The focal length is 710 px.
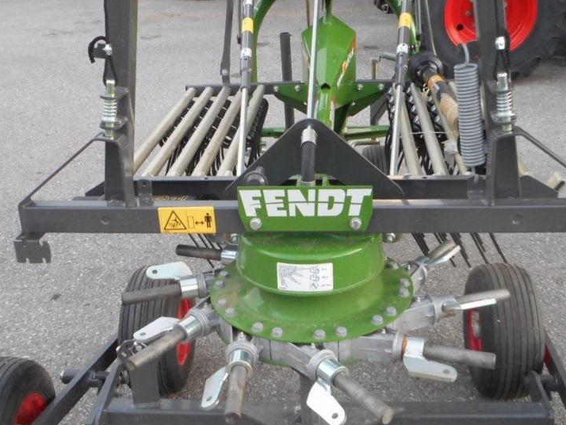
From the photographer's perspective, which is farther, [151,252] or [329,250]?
[151,252]

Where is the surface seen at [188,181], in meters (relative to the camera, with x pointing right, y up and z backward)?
(-0.24, 0.08, -1.80)

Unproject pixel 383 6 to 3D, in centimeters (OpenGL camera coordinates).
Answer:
(110, 225, -770)

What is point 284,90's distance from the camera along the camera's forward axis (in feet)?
9.42

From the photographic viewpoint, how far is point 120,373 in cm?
189

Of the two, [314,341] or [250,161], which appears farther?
[250,161]

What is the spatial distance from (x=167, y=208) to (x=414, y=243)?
195cm

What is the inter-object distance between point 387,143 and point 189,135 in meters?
0.85

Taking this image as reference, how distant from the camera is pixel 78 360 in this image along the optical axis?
250cm

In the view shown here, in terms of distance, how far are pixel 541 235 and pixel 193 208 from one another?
86.7 inches

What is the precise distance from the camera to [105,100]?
60.7 inches

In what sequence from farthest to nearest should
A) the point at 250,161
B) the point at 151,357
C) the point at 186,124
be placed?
1. the point at 250,161
2. the point at 186,124
3. the point at 151,357

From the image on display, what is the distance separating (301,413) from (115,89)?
2.82 ft

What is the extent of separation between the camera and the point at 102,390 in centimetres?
183

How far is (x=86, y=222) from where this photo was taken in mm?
1586

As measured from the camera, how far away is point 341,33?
8.68 ft

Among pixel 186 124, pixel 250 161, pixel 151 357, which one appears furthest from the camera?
pixel 250 161

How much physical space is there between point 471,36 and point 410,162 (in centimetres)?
356

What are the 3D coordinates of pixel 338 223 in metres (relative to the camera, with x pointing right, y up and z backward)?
(0.12, -0.03, -1.56)

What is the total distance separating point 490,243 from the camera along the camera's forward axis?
3214 millimetres

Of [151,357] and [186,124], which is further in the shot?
[186,124]

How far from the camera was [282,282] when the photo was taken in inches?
64.6

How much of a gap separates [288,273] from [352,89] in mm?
1366
